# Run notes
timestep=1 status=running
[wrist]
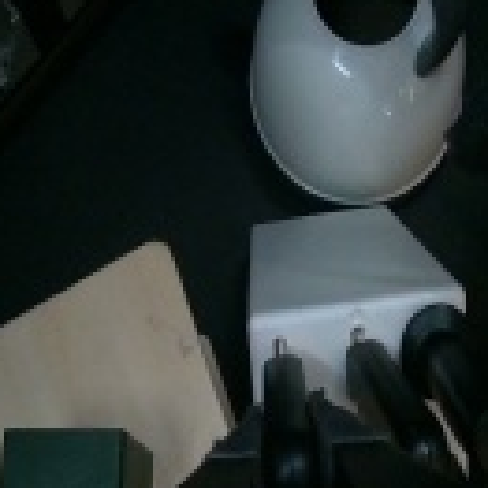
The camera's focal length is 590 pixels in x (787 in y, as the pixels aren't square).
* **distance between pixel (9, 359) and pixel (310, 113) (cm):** 17.1
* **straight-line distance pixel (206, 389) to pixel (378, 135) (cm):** 14.8
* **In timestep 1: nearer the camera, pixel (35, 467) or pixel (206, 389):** pixel (35, 467)
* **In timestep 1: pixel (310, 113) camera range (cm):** 30.4
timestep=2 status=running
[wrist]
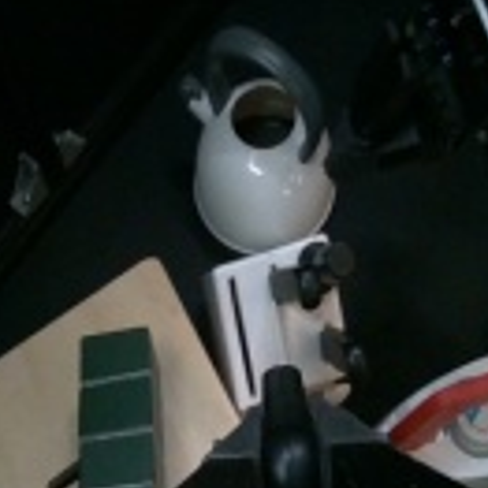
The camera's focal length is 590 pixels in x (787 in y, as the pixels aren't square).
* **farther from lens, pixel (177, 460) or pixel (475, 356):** pixel (475, 356)
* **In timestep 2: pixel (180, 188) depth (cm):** 53.3
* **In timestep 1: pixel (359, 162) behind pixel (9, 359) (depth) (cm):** 9.5
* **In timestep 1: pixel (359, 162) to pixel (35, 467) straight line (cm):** 20.1
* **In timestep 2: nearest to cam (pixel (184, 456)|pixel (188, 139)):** pixel (184, 456)
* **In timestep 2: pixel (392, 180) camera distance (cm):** 51.8
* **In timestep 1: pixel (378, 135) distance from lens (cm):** 29.8
